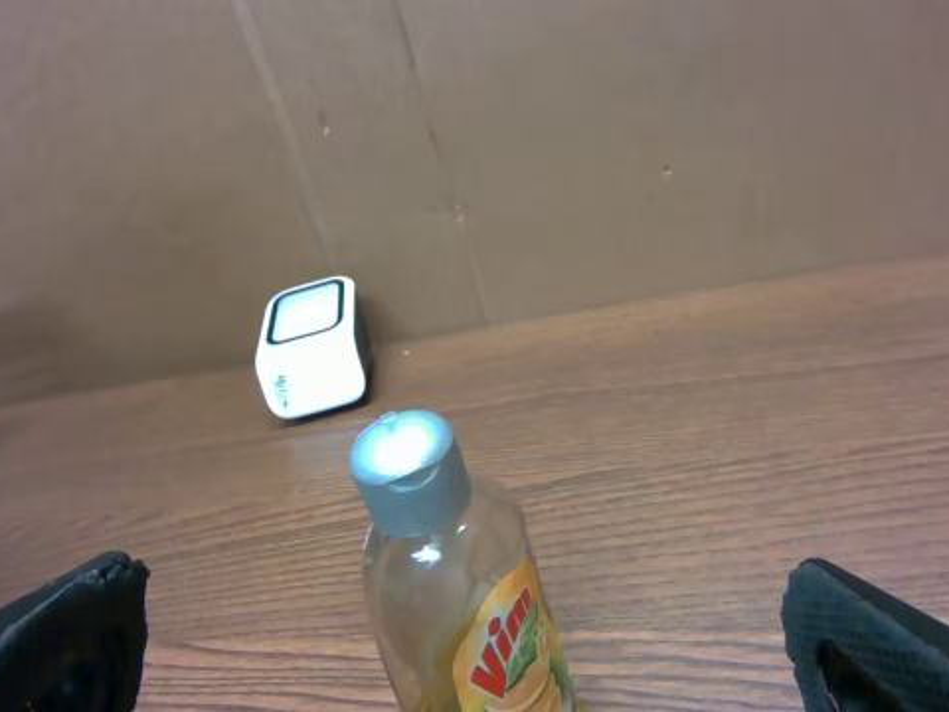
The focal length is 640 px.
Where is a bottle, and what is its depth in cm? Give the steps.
Pixel: (455, 600)
Edge pixels: (367, 597), (528, 548)
Size in the image = sqrt((528 - 367)^2 + (597 - 548)^2) = 168 px
Real size: about 5.2 cm
Depth = focal length * real size / size in the image = 640 * 5.2 / 168 = 19.8 cm
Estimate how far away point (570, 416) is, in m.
0.47
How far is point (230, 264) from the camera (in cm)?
68.6
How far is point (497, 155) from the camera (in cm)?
57.2
